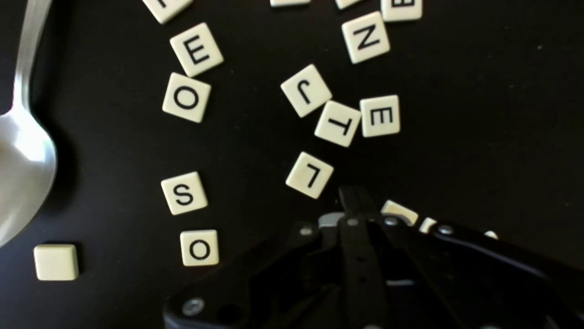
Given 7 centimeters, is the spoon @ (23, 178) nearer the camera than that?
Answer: Nope.
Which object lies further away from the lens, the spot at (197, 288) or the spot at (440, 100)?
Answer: The spot at (440, 100) is further.
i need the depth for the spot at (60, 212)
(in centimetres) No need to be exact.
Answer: The camera is 17 centimeters from the spot at (60, 212).
